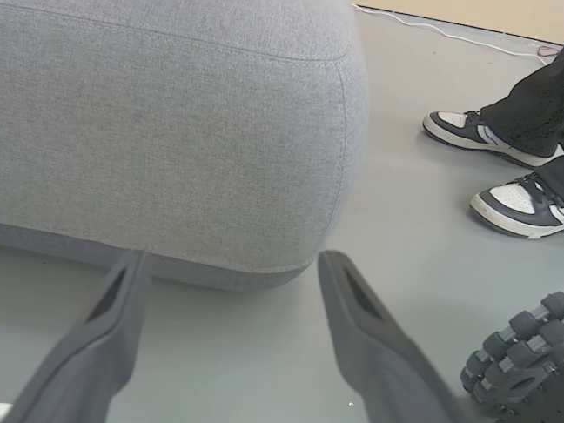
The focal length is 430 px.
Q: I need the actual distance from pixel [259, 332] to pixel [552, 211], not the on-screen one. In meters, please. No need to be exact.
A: 0.57 m
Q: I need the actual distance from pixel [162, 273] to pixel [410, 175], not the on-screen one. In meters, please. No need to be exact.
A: 0.57 m
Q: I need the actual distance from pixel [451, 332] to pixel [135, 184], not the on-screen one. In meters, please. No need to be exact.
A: 0.45 m
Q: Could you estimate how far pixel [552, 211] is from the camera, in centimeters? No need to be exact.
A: 76 cm
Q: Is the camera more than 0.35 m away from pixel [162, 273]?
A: yes
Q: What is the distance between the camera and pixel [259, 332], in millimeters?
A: 513 mm
